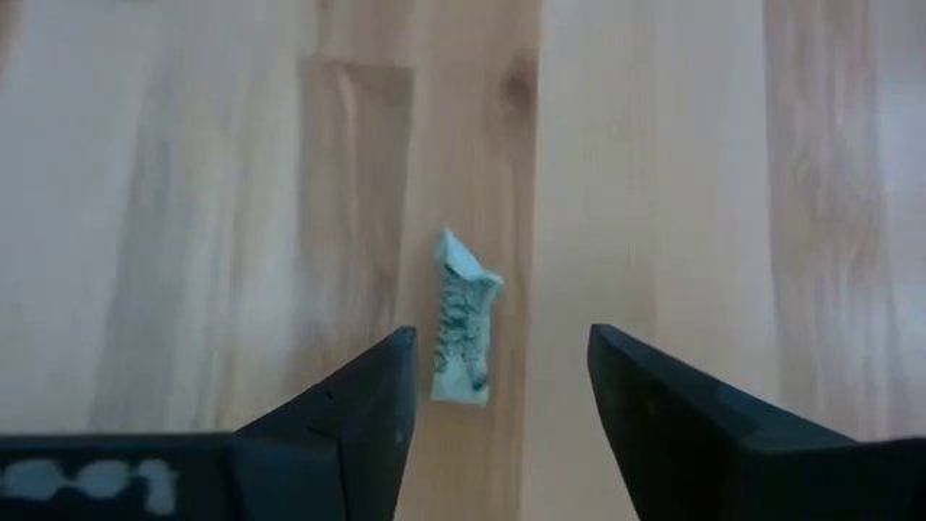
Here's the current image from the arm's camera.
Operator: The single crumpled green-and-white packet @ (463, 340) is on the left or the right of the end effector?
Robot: left
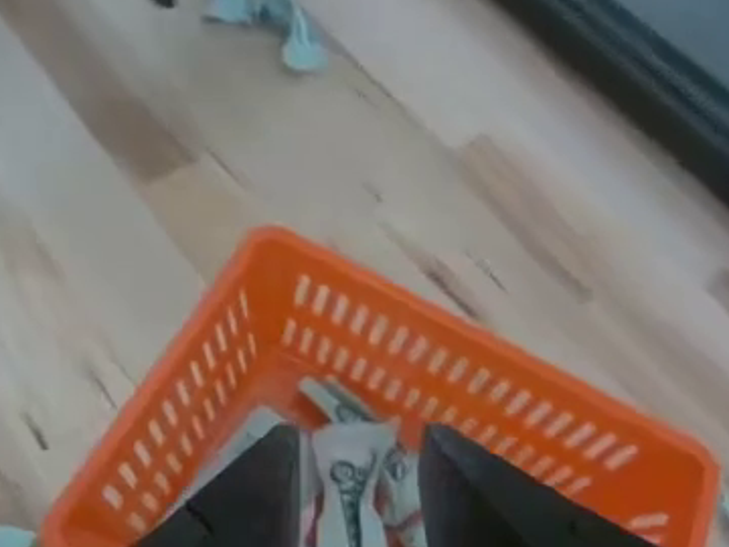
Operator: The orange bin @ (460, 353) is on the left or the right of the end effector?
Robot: right
